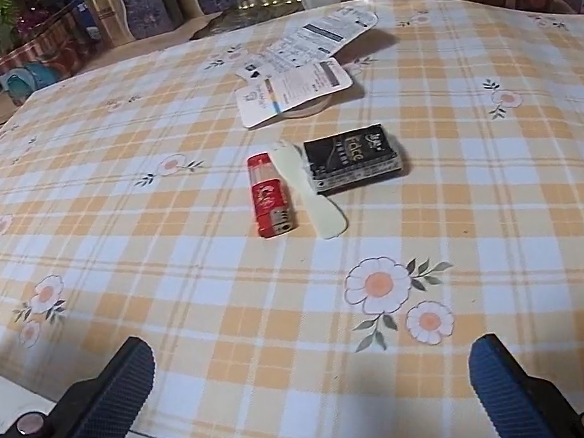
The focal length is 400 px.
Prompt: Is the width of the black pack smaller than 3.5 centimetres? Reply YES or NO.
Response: NO

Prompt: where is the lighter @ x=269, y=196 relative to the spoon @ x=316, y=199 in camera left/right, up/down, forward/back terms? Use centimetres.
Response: left 3.3 centimetres; up 0.2 centimetres; back 0.3 centimetres

